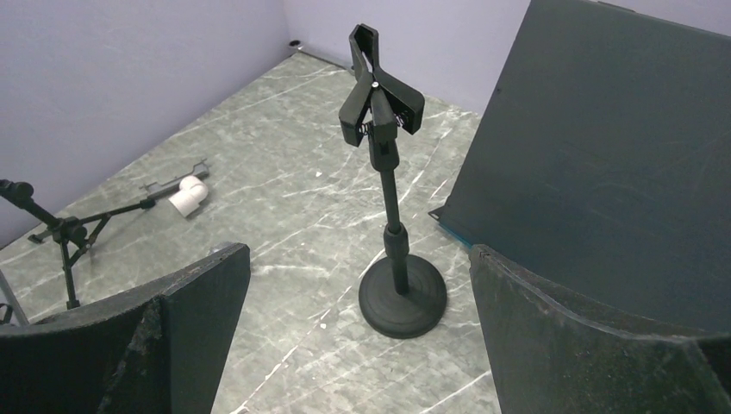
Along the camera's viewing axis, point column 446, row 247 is 509mm out.
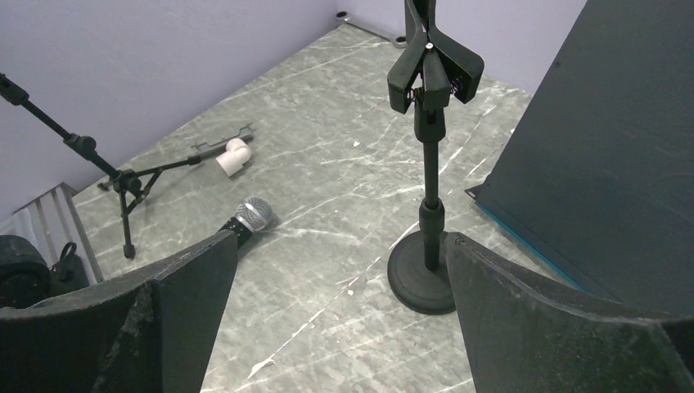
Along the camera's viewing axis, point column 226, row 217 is 557mm out.
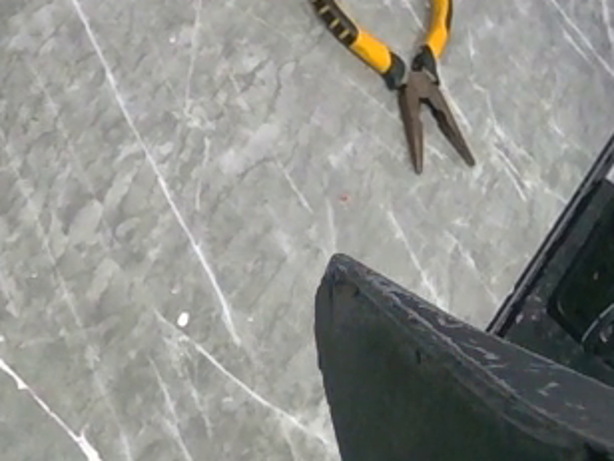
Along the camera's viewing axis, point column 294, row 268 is 497mm out.
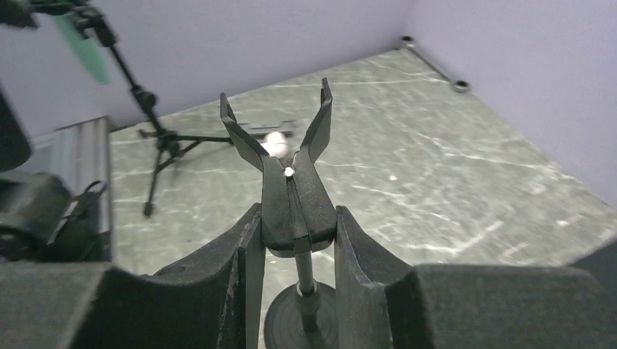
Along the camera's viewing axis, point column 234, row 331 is 83mm out.
